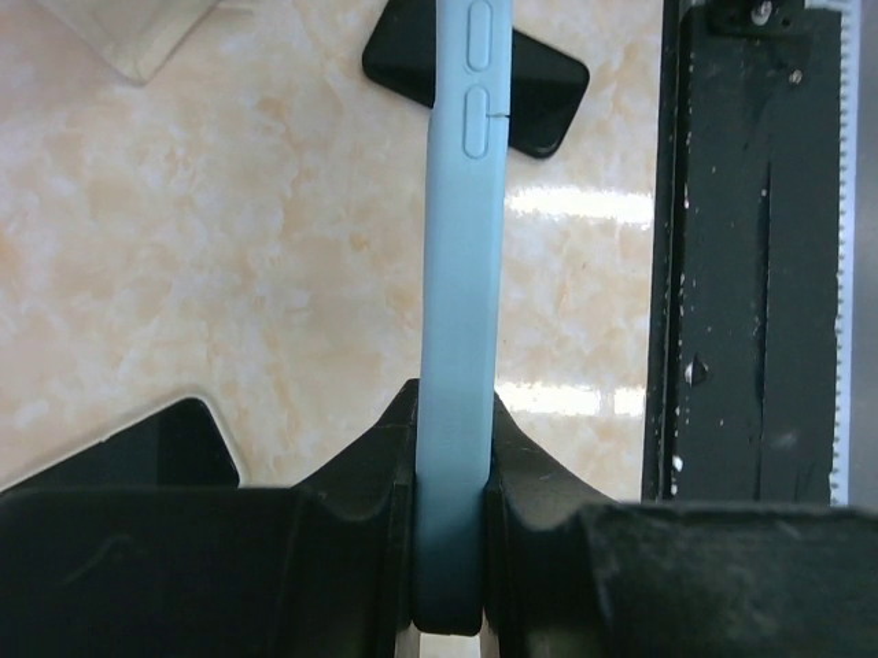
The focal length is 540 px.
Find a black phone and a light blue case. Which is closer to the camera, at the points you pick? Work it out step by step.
Black phone: at (550, 81), depth ≈ 37.3 cm
Light blue case: at (468, 137), depth ≈ 8.5 cm
Depths: 8.5 < 37.3
Closer to the camera: light blue case
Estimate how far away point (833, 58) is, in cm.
39.3
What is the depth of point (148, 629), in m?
0.029
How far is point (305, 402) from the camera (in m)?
0.360
